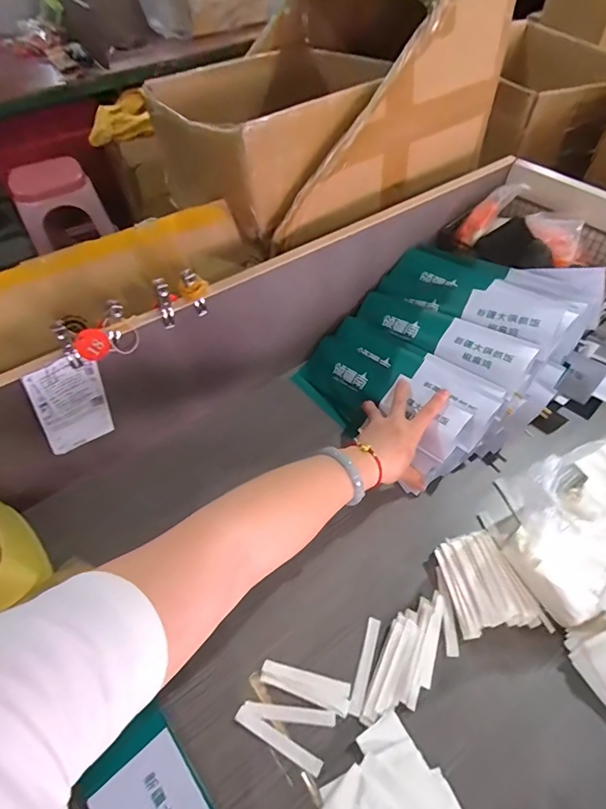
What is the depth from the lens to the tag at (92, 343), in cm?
47.7
